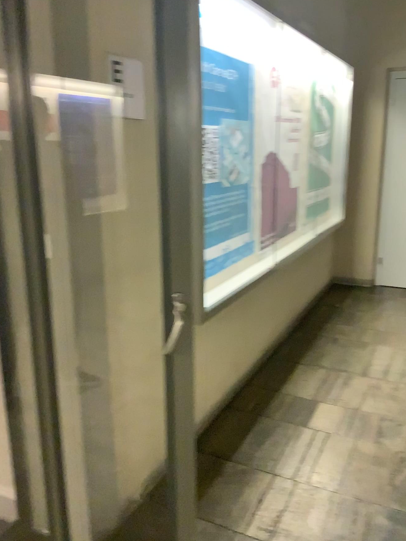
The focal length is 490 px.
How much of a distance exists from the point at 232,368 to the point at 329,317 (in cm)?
171

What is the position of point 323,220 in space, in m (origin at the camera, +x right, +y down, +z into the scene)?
(1.03, -0.43, 4.20)

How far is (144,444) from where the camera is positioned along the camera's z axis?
6.94 ft

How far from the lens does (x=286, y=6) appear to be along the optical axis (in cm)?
311

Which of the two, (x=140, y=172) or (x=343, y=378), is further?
(x=343, y=378)

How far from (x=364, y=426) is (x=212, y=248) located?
1307 millimetres

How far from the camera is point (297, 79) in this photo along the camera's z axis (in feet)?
10.7

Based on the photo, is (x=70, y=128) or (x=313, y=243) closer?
(x=70, y=128)

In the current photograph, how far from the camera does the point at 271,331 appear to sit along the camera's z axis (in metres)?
3.50

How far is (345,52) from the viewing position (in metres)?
4.64

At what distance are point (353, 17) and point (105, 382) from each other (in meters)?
4.64

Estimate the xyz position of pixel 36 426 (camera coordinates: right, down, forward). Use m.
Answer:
(-0.48, 0.45, 1.43)

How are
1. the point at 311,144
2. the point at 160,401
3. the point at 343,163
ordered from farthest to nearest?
the point at 343,163 → the point at 311,144 → the point at 160,401

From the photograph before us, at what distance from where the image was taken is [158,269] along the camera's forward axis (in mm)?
1586

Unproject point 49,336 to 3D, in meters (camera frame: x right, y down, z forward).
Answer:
(-0.42, 0.18, 1.38)

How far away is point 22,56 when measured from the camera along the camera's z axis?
1192mm

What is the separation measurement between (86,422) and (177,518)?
453 mm

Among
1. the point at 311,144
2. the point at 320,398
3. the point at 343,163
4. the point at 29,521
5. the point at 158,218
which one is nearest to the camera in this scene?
the point at 158,218

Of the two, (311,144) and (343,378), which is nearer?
(343,378)

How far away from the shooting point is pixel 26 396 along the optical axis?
1.40m

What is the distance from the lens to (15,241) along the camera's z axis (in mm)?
1322

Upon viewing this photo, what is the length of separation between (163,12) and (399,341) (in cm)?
329

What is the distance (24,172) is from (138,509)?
1109 mm
